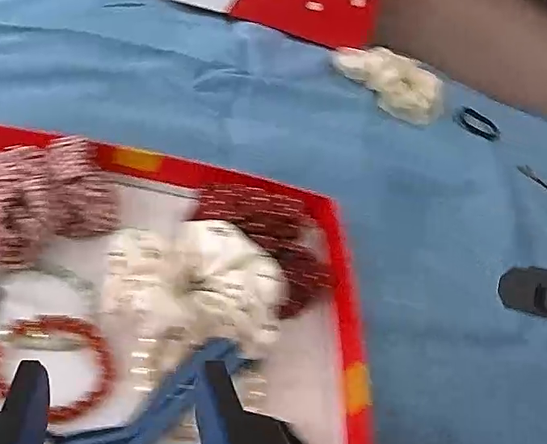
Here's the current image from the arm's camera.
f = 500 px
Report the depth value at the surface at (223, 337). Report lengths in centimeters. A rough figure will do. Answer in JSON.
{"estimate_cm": 22}
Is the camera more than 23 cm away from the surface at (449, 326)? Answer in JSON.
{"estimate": true}
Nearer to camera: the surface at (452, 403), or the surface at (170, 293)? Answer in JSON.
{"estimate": "surface at (170, 293)"}
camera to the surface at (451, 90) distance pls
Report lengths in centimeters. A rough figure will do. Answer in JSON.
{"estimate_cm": 63}
